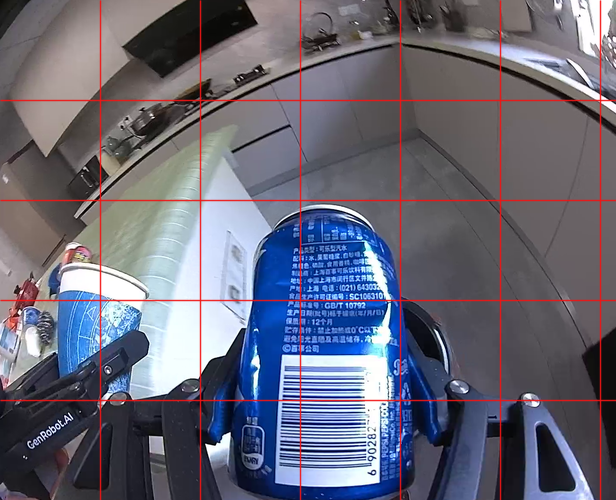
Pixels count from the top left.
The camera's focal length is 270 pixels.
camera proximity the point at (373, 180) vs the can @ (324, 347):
The can @ (324, 347).
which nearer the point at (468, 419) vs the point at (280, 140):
The point at (468, 419).
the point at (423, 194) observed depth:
1.4 m.
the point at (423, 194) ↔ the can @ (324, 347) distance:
1.5 m.
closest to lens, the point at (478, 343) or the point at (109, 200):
The point at (478, 343).
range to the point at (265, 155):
1.8 m.
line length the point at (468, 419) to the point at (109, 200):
2.4 m.
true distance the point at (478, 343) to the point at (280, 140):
1.6 m.
